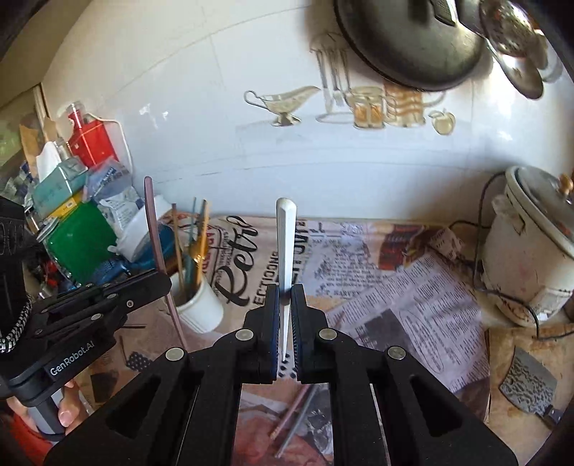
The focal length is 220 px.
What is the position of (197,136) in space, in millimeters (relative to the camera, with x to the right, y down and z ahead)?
(-178, -215, 418)

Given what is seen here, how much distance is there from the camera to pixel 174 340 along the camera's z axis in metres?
0.365

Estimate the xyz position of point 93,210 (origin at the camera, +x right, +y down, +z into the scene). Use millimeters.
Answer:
(-501, -70, 434)

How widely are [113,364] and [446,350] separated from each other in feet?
2.117

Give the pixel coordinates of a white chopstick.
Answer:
[286, 243]

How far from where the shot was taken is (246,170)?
44.9 centimetres

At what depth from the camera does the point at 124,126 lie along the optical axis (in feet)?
1.405

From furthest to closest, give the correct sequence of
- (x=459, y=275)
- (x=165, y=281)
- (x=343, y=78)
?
(x=459, y=275), (x=343, y=78), (x=165, y=281)

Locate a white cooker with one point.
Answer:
[530, 247]

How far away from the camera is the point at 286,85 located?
0.309 m

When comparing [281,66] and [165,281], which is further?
[281,66]

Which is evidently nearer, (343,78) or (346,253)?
(343,78)

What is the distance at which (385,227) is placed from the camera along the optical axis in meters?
0.408

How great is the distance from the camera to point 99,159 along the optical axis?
1.461ft

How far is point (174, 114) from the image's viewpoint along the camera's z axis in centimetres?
38.8

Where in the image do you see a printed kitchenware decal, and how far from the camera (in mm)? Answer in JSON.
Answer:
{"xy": [351, 103], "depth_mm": 302}

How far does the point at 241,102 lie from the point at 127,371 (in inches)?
22.81

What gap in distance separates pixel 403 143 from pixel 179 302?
49.1 cm

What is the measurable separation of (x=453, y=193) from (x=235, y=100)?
46.1 centimetres

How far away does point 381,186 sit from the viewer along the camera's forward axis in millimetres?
387
